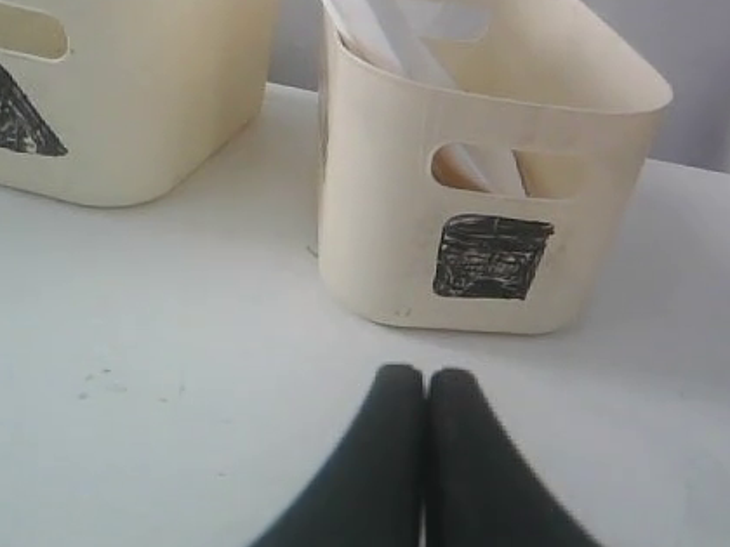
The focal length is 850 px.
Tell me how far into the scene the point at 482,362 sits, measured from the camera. 45.8 centimetres
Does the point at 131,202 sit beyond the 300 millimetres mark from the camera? Yes
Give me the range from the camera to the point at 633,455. 40.9 centimetres
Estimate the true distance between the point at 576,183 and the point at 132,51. 24.9 centimetres
